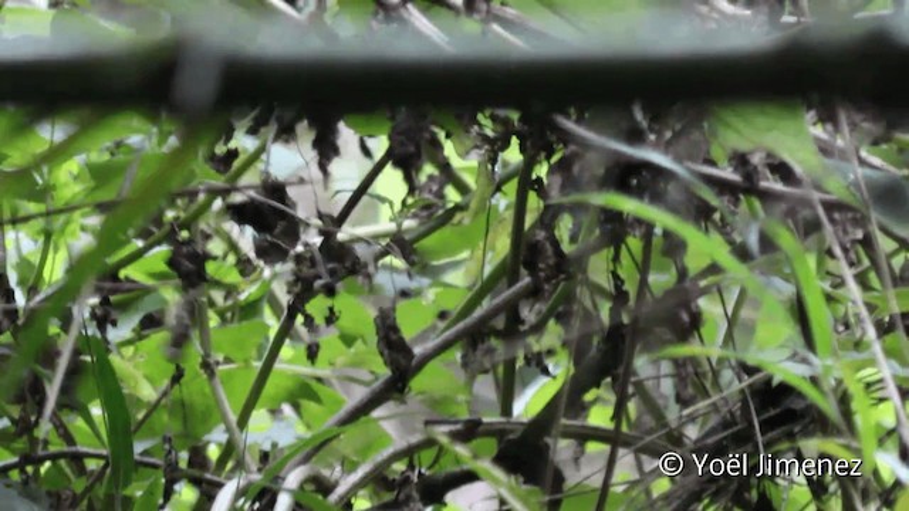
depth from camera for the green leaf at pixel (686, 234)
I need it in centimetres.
85.0 centimetres
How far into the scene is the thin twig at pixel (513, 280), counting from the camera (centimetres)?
108.6 centimetres
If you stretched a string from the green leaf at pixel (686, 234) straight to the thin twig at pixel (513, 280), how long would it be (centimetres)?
24.7 centimetres
